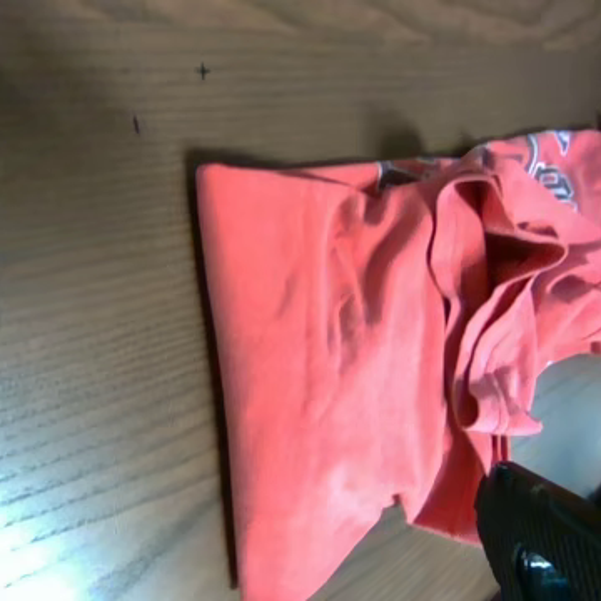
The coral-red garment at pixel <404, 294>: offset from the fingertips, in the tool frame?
8.1 centimeters to the right; 3.2 centimeters down; 14.8 centimeters forward
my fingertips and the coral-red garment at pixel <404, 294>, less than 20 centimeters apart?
Yes
